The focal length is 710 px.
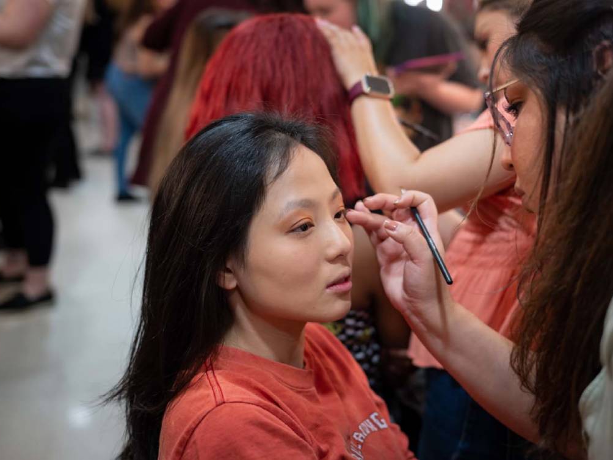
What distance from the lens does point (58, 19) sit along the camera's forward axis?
2.67 m

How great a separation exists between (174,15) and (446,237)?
177 centimetres

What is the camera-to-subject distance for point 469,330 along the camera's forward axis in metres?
1.04

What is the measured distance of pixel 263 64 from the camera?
1452 millimetres

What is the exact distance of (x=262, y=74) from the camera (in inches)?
56.9

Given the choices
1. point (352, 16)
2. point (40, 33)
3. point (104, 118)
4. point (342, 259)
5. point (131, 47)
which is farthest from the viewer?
point (104, 118)

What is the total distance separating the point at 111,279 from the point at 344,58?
2.27 meters

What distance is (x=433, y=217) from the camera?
3.63 feet

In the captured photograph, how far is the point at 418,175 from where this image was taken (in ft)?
4.01

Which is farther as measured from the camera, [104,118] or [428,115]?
[104,118]

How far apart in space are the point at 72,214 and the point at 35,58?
193cm

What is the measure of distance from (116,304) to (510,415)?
239cm

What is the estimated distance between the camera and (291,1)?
7.60 ft

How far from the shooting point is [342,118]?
1.42 m

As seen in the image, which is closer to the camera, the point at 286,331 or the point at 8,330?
the point at 286,331

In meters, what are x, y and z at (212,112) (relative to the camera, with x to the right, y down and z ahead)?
(-0.20, -0.25, 1.49)

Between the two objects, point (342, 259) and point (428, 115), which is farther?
point (428, 115)

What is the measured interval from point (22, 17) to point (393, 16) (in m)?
1.28

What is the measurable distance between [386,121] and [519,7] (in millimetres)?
319

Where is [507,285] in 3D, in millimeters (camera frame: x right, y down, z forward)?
(337, 93, 1192)

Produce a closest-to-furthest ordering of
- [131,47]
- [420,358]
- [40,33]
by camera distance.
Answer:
[420,358] < [40,33] < [131,47]

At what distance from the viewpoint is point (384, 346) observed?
4.84 feet

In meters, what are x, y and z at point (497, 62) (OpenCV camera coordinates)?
(0.28, -0.24, 1.04)
